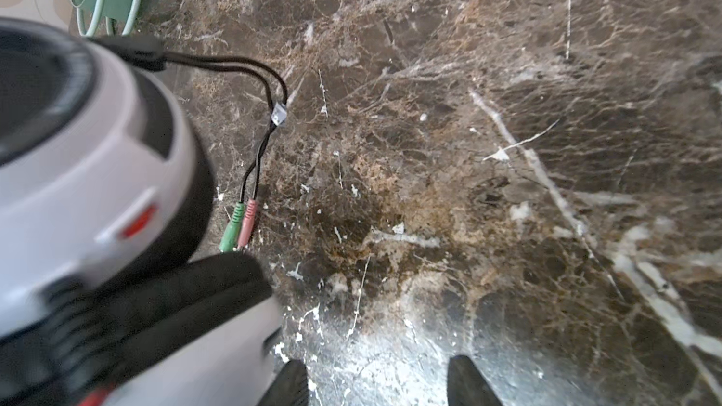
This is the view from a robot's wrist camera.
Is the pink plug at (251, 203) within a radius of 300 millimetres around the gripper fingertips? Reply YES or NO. YES.
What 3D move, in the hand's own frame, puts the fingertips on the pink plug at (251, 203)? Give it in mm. left 91, then down 30, then forward 151
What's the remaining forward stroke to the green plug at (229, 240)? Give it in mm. 142
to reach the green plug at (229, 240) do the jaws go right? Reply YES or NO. NO.
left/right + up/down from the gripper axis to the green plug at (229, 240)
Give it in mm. left 109, then down 54
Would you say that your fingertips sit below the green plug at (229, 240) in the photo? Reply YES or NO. YES.
